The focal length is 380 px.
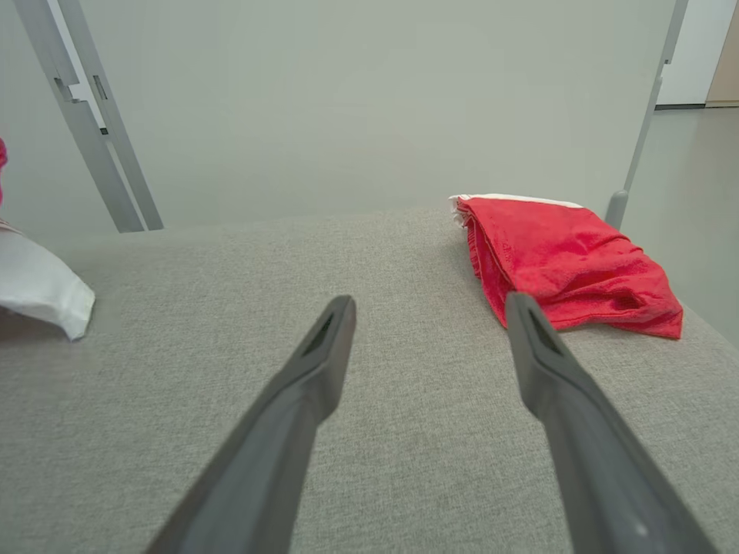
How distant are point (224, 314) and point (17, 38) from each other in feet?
2.048

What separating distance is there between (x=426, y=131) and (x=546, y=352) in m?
0.687

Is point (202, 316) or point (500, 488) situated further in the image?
point (202, 316)

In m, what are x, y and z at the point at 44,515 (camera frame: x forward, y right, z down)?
(0.186, -0.151, 0.111)

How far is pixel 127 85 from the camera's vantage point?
0.627 metres

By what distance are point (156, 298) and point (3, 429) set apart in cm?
12.1

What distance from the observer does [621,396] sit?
0.703 feet

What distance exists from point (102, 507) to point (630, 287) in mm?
335

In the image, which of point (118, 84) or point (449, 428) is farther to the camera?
point (118, 84)

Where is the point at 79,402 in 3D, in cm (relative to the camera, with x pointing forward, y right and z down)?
(23.5, -16.7, 7.3)

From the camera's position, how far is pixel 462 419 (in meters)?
0.209

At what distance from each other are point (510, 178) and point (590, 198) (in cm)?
20.8

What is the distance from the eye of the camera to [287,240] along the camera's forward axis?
1.317 ft

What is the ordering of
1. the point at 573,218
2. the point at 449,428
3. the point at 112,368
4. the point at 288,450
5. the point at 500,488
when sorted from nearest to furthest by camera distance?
1. the point at 288,450
2. the point at 500,488
3. the point at 449,428
4. the point at 112,368
5. the point at 573,218

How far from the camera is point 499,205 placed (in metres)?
0.318

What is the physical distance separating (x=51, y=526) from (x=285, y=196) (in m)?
0.623

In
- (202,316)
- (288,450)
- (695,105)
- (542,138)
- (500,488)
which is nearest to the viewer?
(288,450)

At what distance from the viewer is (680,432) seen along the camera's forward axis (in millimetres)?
193

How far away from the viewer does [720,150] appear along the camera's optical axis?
2095 mm

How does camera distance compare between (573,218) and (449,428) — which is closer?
(449,428)

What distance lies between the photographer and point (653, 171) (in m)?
1.912

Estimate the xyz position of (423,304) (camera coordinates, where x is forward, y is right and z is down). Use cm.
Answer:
(29.3, 4.2, 2.1)

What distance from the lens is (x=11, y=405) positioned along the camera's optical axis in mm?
238
